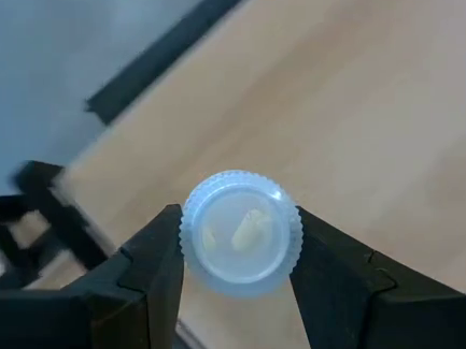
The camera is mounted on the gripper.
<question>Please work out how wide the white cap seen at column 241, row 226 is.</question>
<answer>3.1 centimetres</answer>
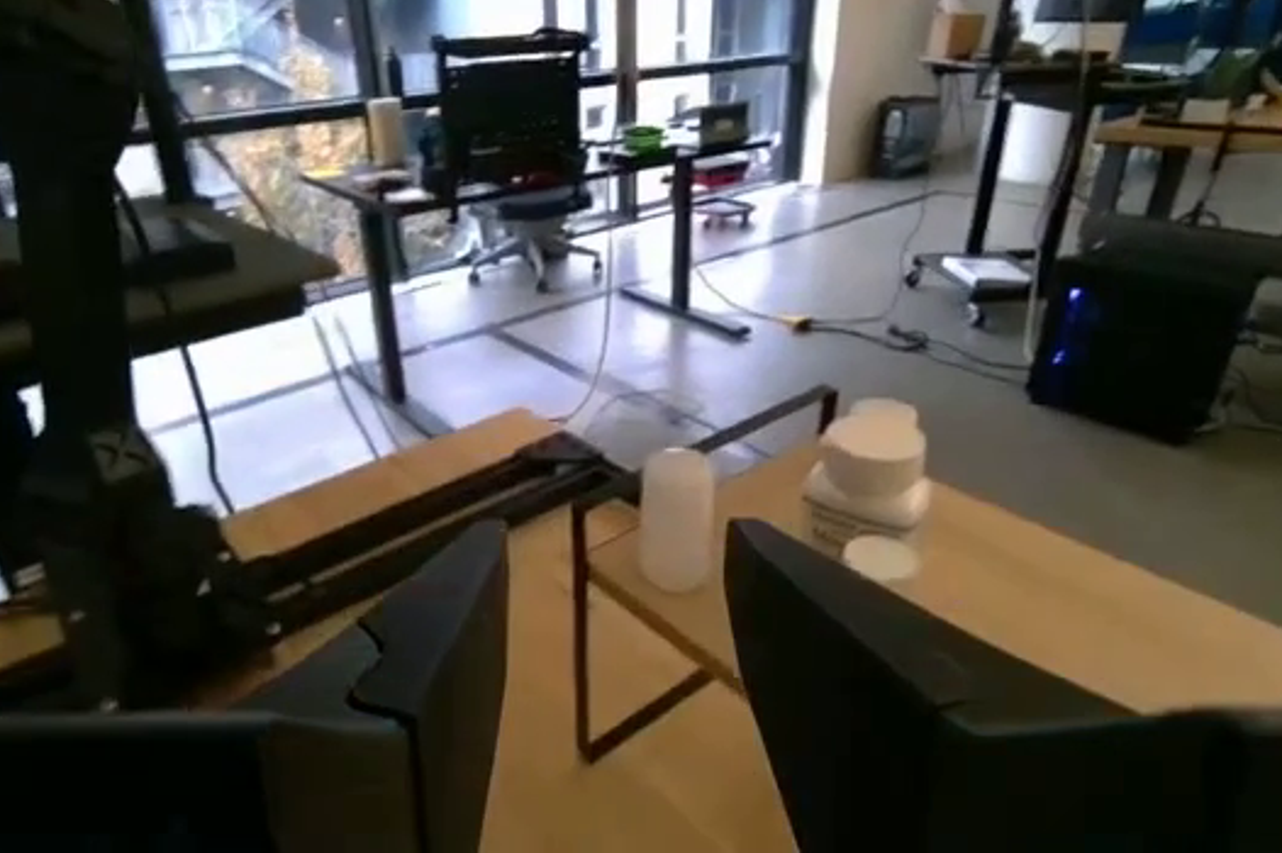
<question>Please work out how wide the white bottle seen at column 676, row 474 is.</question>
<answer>3.2 centimetres</answer>
